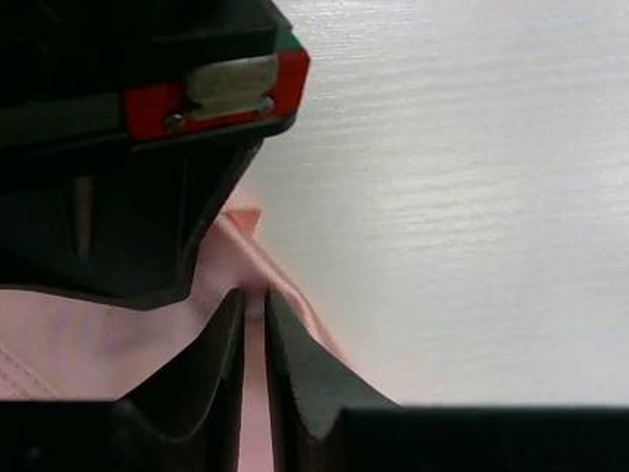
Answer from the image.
Input: Tell me the distance between the camera and the spot at (x=556, y=127). [centimeters] Digits only.
Output: 14.7
Input: Would the spot at (x=487, y=281) be farther from the viewpoint than the spot at (x=394, y=24)?
Output: yes
Input: Depth to the spot at (x=16, y=233), please. [centimeters] Digits only.
Output: 9.2
Input: Give me the depth of the spot at (x=404, y=155). [centimeters] Digits only.
Output: 14.3
Input: The spot at (x=16, y=233) is how far from the spot at (x=404, y=155)? [centimeters] Digits only.
Output: 9.0
Input: Tell me the depth offset from the spot at (x=58, y=415) to the spot at (x=465, y=112). [centimeters] Digits only.
Output: 10.9
Input: How much is the distance from the spot at (x=394, y=24) to the spot at (x=487, y=281)? [centimeters] Digits only.
Output: 7.4
Input: Could you tell me how far apart the spot at (x=556, y=127) and the spot at (x=58, y=415) really are? [centimeters] Digits only.
Output: 14.2
